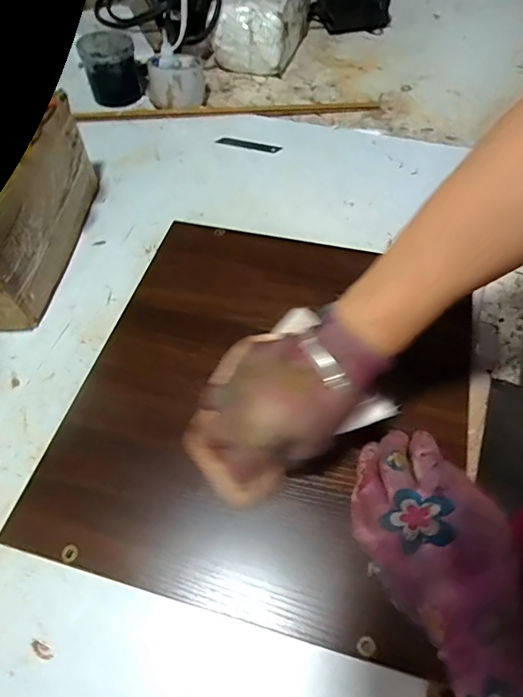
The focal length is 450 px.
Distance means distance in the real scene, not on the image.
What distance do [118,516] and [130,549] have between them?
27 millimetres

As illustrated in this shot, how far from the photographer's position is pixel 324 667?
298 millimetres

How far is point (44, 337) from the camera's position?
47.0 centimetres

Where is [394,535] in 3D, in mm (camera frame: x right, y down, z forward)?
(89, 125, 297)

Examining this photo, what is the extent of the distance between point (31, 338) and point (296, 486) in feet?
1.032

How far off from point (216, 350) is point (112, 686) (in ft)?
0.879

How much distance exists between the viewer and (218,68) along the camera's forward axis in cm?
81.6

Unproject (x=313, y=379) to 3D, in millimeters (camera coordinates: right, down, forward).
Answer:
(34, 20, 289)

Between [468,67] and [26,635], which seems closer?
[26,635]

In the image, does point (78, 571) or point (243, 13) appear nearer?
point (78, 571)

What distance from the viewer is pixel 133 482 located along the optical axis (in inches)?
14.34

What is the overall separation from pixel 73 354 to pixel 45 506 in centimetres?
15.9

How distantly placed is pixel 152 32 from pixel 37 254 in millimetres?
615

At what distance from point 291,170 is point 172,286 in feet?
0.862

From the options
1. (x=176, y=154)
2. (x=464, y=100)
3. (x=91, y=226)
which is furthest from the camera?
(x=464, y=100)

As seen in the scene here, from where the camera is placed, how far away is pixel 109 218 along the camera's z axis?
0.576 metres

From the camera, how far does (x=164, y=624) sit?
0.311m

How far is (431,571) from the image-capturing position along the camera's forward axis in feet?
0.918

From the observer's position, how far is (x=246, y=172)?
2.049 feet

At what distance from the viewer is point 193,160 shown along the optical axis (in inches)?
25.59

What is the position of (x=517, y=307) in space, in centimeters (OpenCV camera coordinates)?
(27.7, -4.4, 48.5)

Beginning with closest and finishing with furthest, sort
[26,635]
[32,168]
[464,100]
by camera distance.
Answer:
[26,635] → [32,168] → [464,100]

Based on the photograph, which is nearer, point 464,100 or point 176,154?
point 176,154
